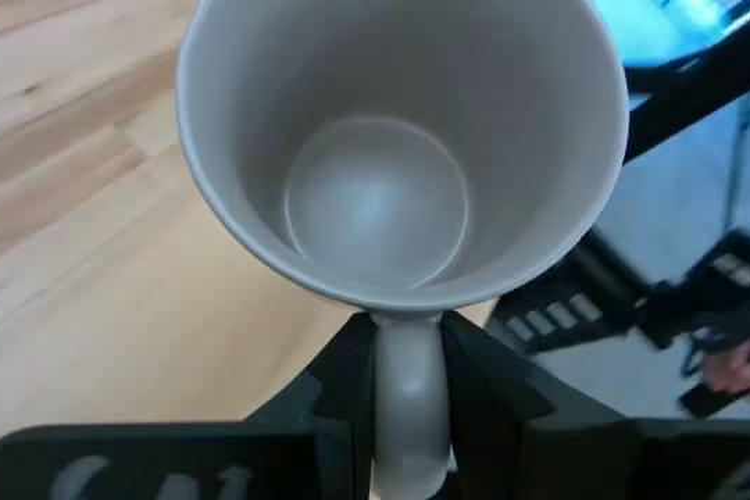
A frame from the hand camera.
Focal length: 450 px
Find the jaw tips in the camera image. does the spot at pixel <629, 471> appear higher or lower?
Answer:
lower
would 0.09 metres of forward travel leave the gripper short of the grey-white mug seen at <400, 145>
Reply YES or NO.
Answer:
NO
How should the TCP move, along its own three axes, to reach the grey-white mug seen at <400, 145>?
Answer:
right: 0.002 metres / up: 0.039 metres / forward: 0.054 metres
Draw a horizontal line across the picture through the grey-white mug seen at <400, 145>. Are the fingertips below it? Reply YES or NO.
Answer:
YES
